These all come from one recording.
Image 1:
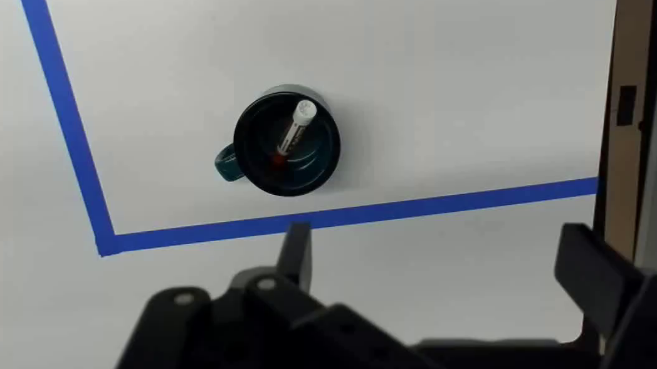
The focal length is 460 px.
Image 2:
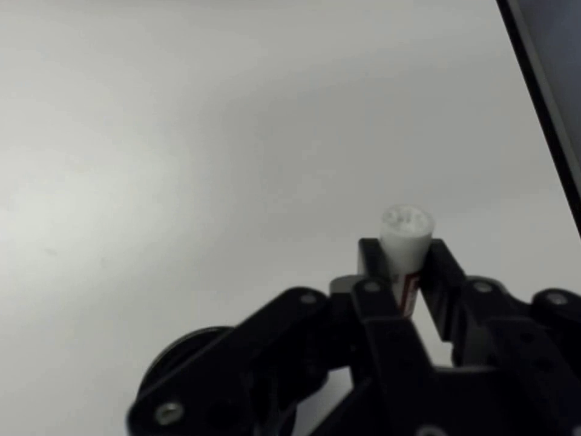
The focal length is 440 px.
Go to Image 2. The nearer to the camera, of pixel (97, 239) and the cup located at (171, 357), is the cup located at (171, 357).
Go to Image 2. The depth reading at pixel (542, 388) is 7.7cm.
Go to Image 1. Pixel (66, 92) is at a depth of 50.8cm.
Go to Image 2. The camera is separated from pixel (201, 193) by 40.4cm.
